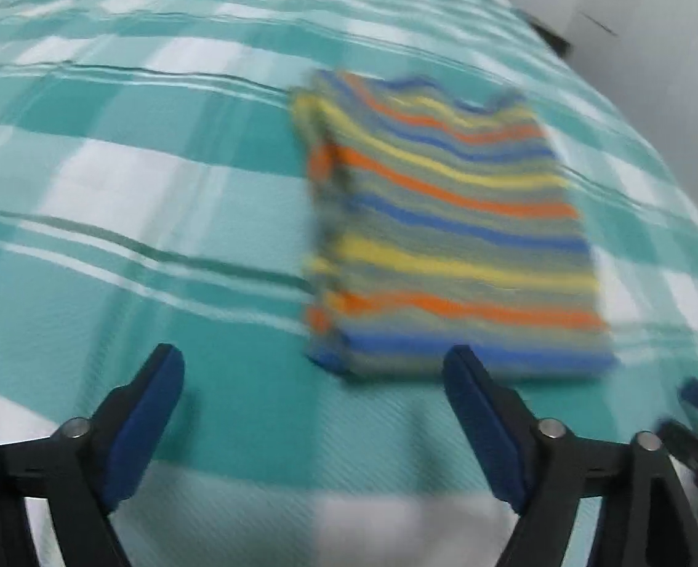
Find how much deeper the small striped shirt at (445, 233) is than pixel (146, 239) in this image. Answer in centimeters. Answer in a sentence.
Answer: The range offset of the small striped shirt at (445, 233) beyond pixel (146, 239) is 3.9 cm.
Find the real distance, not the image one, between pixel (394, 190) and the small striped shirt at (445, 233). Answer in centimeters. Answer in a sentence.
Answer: A string stretched from pixel (394, 190) to the small striped shirt at (445, 233) would measure 3.6 cm.
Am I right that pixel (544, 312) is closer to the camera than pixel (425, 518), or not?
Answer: no
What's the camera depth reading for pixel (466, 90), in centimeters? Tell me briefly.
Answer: The z-distance from the camera to pixel (466, 90) is 33.8 cm.
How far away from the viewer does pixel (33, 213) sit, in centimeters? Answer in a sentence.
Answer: As far as I can tell, pixel (33, 213) is 14.4 cm from the camera.
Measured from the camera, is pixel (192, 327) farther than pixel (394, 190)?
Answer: no
